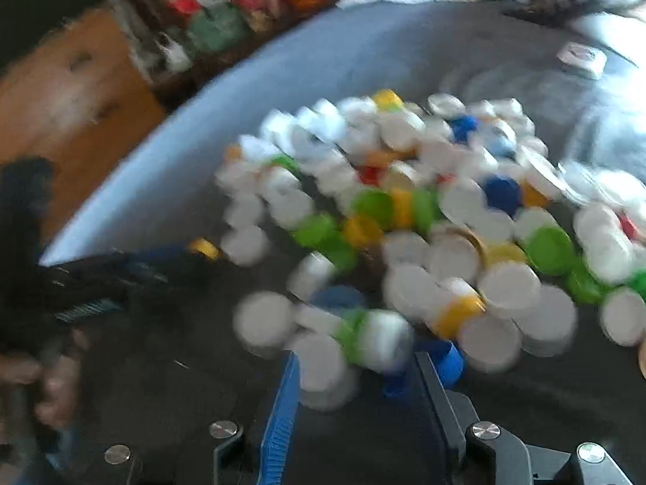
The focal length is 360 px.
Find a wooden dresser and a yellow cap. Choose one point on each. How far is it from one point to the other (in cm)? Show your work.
Wooden dresser: at (76, 104), depth: about 73.6 cm
Yellow cap: at (360, 231), depth: about 22.6 cm
Gap across the image: about 90.2 cm
Depth gap = 73.6 - 22.6 = 51.0 cm
Straight-line distance = sqrt(gap across the image^2 + depth gap^2) = sqrt(90.2^2 + 51.0^2) = 103.6 cm
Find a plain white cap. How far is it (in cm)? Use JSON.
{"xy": [624, 316], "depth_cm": 15.6}
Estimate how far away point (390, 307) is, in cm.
19.9
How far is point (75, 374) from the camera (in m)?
0.189
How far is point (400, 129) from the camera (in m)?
0.295
